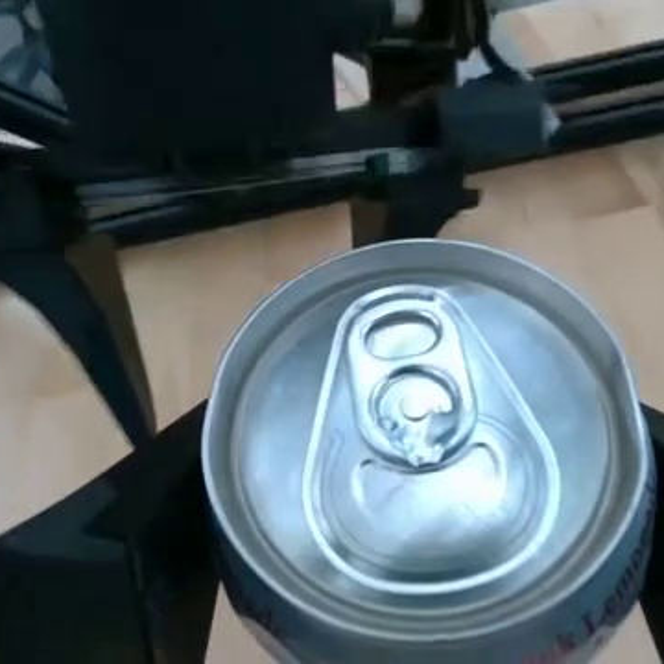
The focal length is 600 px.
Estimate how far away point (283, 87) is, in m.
0.109
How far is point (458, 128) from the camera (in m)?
0.156
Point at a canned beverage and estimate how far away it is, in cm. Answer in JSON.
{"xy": [430, 463], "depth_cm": 7.6}
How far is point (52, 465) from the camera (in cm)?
31.6
